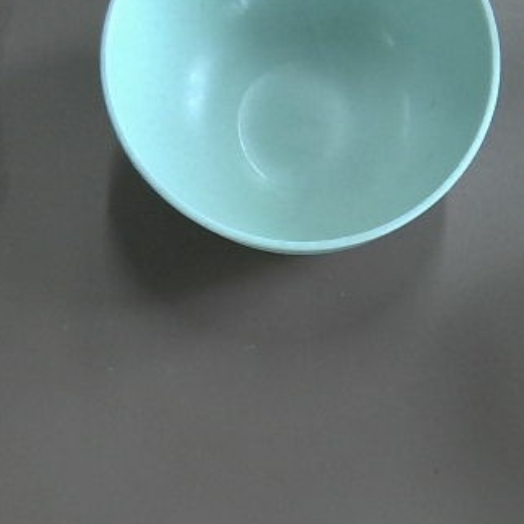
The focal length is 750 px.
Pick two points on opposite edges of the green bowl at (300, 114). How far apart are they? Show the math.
Real size ≈ 12.6 cm
Edge pixels: (111, 116), (490, 116)
Apparent size = 490 − 111 = 379 px
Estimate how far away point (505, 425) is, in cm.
29.8
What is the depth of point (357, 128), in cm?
29.9
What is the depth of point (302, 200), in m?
0.296
